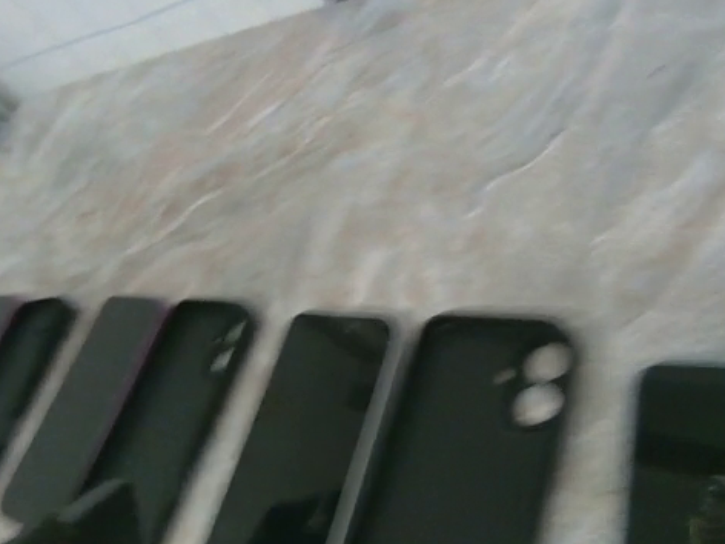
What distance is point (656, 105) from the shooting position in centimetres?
27.7

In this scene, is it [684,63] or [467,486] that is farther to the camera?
[684,63]

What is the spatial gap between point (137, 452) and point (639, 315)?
262mm

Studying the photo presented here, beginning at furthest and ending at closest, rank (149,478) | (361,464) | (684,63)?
(149,478), (684,63), (361,464)

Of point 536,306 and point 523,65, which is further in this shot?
point 523,65

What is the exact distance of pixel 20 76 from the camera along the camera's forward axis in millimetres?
794

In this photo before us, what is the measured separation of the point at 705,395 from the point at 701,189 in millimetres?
95

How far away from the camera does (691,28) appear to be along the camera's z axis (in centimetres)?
29.0

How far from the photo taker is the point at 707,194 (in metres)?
0.238

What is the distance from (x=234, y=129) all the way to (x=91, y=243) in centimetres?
14.8

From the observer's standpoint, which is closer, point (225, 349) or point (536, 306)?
point (536, 306)

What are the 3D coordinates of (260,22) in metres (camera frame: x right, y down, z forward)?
(-0.096, -0.235, 0.582)

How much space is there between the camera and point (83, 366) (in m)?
0.391

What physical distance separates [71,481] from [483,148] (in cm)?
29.1

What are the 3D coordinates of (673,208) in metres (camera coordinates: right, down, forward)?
(0.130, -0.027, 0.243)

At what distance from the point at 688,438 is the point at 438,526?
0.308 feet

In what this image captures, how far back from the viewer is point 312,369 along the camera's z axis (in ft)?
0.945

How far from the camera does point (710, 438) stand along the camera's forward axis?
18.2 centimetres

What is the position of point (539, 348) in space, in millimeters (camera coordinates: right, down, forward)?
(72, 31, 239)

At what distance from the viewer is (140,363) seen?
14.13 inches

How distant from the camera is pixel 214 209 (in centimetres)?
42.8

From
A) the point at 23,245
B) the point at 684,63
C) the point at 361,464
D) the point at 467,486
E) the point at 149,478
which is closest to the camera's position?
the point at 467,486

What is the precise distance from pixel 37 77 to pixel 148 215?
441mm
